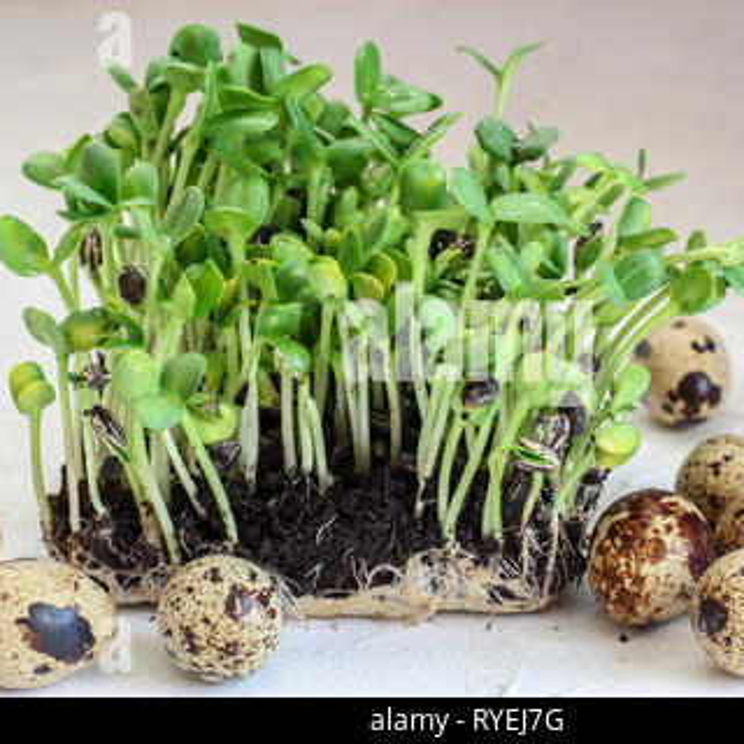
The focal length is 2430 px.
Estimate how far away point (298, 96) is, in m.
0.515
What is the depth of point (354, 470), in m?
0.544
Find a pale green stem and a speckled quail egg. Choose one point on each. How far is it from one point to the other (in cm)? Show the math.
Pale green stem: at (210, 477), depth ≈ 51.5 cm
Speckled quail egg: at (31, 624), depth ≈ 48.8 cm
Difference in the image plane ≈ 4.4 cm
Depth difference = 51.5 - 48.8 = 2.7 cm
Total distance = √(difference in the image plane² + depth difference²) = √(4.4² + 2.7²) = 5.2 cm
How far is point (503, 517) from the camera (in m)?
0.533
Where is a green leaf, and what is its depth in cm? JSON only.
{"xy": [528, 210], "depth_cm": 49.5}
